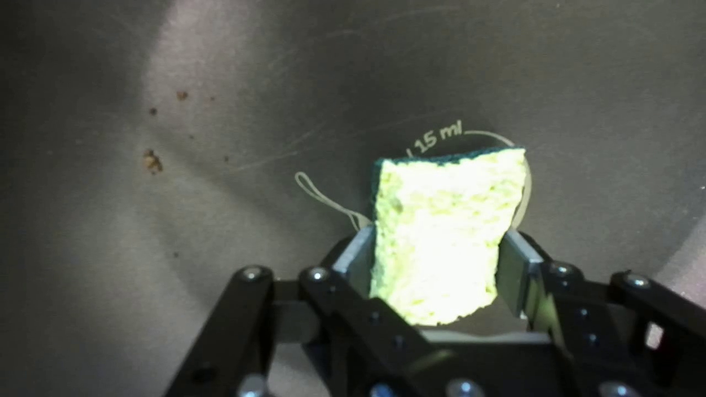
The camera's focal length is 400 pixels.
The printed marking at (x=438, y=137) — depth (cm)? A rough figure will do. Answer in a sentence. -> Seen from the camera, the printed marking at (x=438, y=137) lies at a depth of 15 cm.
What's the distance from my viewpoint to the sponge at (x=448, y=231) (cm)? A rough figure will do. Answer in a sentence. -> The camera sees the sponge at (x=448, y=231) at a depth of 14 cm.
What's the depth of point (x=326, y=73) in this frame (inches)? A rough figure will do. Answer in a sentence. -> In this image, the depth of point (x=326, y=73) is roughly 5 in.
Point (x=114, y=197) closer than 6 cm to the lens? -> nope
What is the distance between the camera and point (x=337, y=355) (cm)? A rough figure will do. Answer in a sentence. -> In this image, the depth of point (x=337, y=355) is roughly 11 cm.
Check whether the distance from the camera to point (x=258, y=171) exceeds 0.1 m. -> yep
